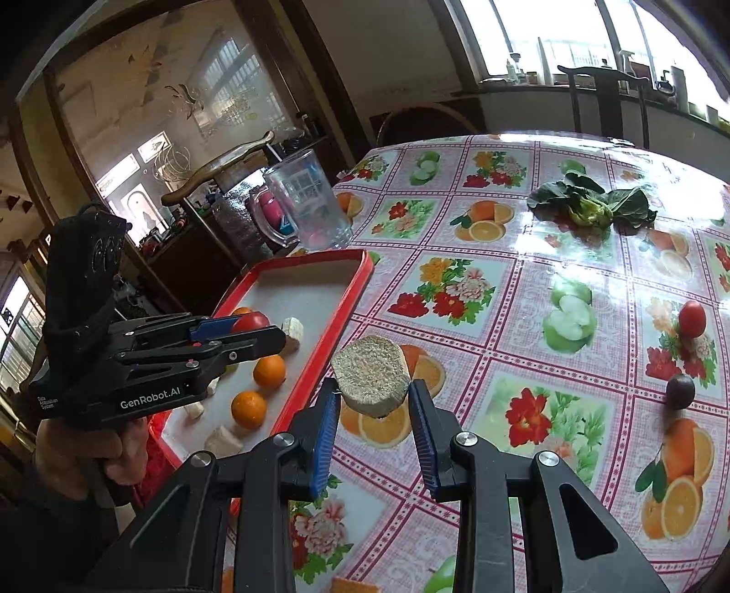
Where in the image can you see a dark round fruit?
(680,392)

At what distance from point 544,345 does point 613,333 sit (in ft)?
0.221

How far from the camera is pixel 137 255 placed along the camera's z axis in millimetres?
871

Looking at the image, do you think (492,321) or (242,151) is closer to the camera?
(492,321)

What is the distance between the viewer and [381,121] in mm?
1576

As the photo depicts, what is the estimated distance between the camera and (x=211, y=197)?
110.2 cm

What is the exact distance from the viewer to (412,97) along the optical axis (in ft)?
4.403

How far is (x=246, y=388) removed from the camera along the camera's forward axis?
27.6 cm

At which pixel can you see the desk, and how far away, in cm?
(502, 282), 25.3 cm

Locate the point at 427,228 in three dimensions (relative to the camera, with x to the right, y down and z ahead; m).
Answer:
(0.074, -0.115, 0.363)

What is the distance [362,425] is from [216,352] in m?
0.123

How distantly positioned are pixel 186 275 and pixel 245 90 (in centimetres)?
134.4

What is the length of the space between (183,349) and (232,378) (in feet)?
0.613

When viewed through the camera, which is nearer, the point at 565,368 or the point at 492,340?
the point at 565,368

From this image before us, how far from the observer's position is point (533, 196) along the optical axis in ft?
1.015

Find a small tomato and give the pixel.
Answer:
(692, 319)

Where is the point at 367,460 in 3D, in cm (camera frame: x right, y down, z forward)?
(-0.3, 10.6, 18.3)

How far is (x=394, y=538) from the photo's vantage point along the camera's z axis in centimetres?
13.7

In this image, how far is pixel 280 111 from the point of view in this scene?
1.348 m

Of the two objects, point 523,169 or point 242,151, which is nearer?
point 523,169
